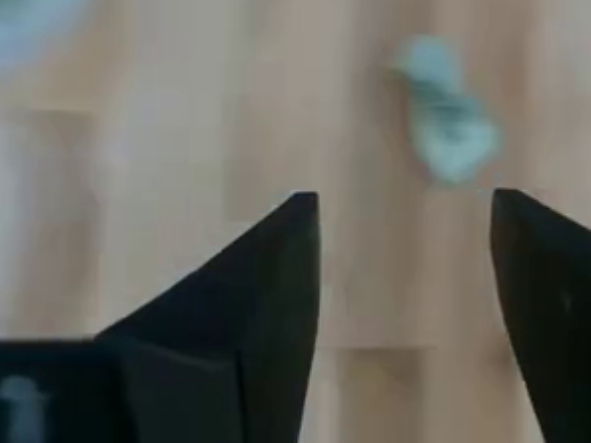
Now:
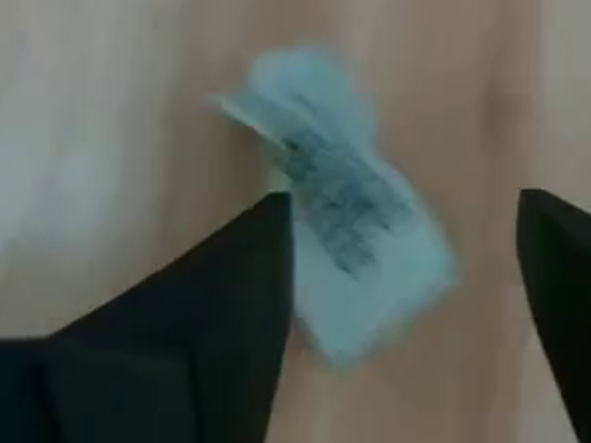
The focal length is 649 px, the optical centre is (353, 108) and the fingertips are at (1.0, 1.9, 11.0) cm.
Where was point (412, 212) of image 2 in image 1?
[481, 117]
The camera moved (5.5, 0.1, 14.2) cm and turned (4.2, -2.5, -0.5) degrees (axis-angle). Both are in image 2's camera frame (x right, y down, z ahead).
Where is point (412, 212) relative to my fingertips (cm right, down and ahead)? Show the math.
Match in image 1: (481, 117)
Lens distortion: small
With the camera's turn undone = (481, 117) rotated by (-4.2, 2.5, 0.5) degrees = (511, 166)
Disparity in x = 511 - 412 = 99 px
Pixels from centre = 511 - 353 = 158 px
Depth = (focal length * move right - pixels from centre * move ahead) / disparity = (649 * 5.5 - 158 * 14.2) / 99 = (3569.5 - 2243.6) / 99 = 1325.9 / 99 = 13.4 cm
Right of the camera = (x - centre x) * depth / focal length = (412 - 353) * 13.4 / 649 = 1.2 cm
Down from the camera = (y - centre y) * depth / focal length = (212 - 108) * 13.4 / 649 = 2.1 cm
From the fingertips = (right, down, depth) - fingertips = (1.2, 2.1, 13.4) - (1.0, 1.9, 11.0) = (0.2, 0.2, 2.4) cm
If I closed now, would that point be between the fingertips? no
